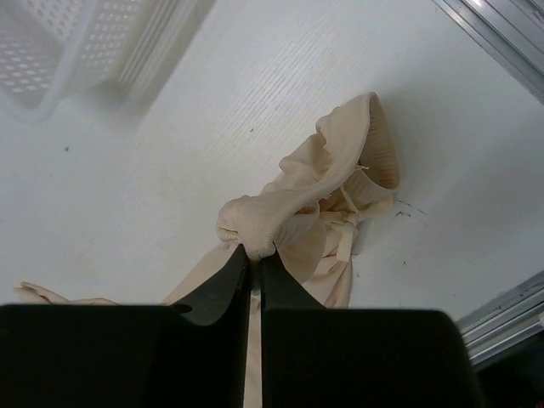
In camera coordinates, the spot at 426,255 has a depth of 33.8 centimetres.
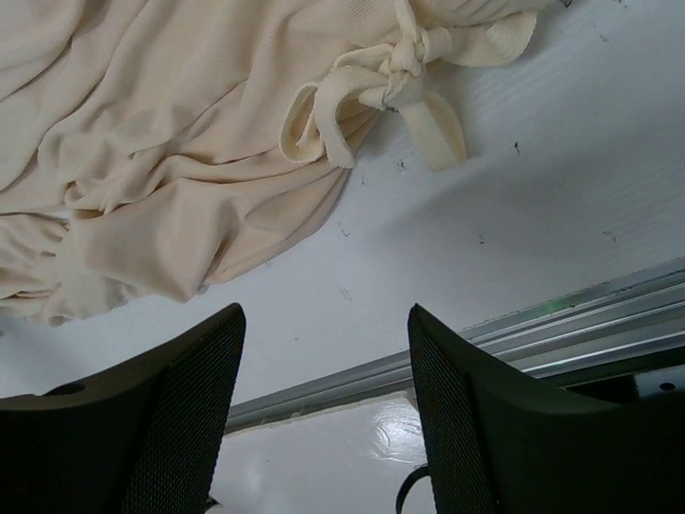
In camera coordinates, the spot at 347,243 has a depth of 24.0 centimetres.
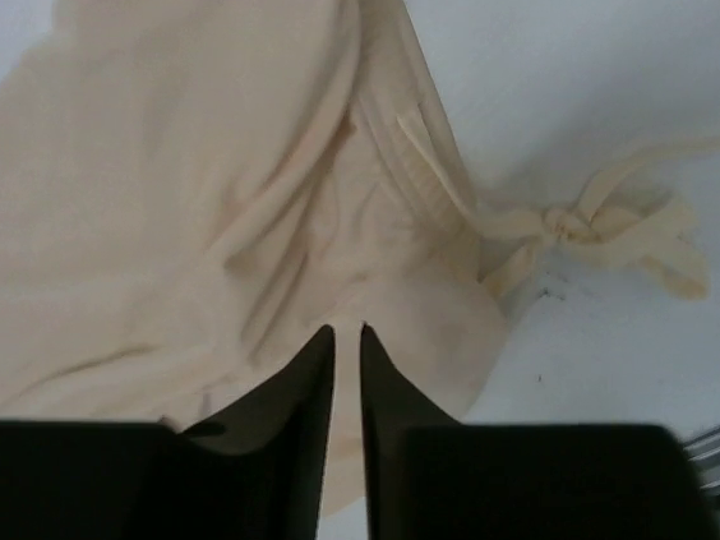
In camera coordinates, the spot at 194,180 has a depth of 24.2 centimetres.
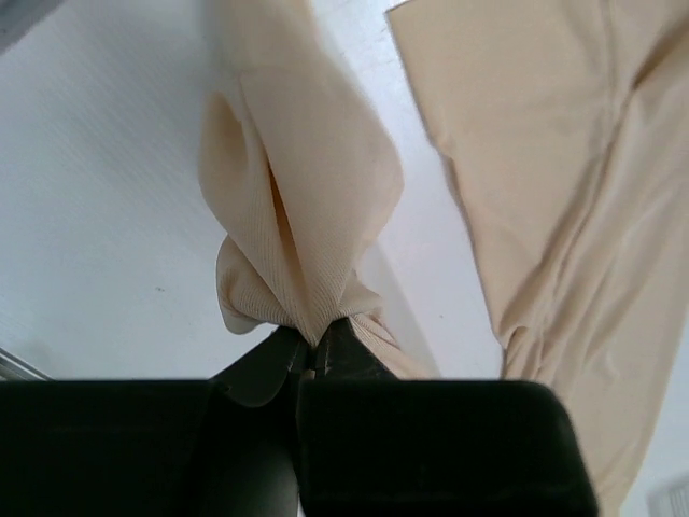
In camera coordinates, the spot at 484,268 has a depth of 31.8 centimetres.
